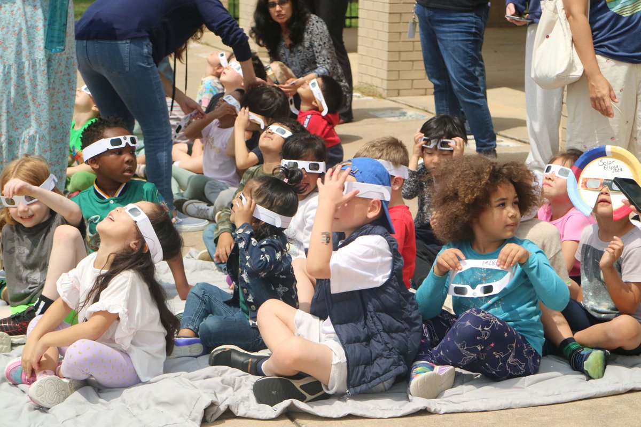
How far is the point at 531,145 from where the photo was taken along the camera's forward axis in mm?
11164

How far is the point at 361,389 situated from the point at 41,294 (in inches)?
87.8

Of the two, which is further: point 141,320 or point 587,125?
point 587,125

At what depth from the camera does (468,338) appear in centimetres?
627

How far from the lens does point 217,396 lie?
6.32 m

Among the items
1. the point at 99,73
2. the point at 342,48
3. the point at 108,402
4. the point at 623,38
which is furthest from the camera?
the point at 342,48

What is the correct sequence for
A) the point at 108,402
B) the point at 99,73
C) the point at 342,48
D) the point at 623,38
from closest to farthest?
the point at 108,402
the point at 623,38
the point at 99,73
the point at 342,48

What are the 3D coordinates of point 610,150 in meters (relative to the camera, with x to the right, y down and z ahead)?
(1.36, -0.30, 7.34)

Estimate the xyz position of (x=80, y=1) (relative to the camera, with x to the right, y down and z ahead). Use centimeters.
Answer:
(-745, -660, 4869)

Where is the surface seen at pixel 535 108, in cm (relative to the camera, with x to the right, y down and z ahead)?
(149, -73, 1085)

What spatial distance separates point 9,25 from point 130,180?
1.13m

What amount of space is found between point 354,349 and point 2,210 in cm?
295

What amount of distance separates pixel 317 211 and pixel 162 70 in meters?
7.67

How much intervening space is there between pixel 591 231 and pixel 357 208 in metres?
1.34

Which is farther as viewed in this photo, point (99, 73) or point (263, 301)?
point (99, 73)

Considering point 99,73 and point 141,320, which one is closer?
point 141,320

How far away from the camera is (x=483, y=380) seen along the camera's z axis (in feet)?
22.1

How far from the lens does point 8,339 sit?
7.56 meters

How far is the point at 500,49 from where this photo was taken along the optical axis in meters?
25.4

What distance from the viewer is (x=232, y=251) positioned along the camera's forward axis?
7668 millimetres

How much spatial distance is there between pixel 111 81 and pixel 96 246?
5.77 feet

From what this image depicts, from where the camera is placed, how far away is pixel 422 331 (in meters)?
6.75

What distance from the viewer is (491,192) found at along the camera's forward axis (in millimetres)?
6605
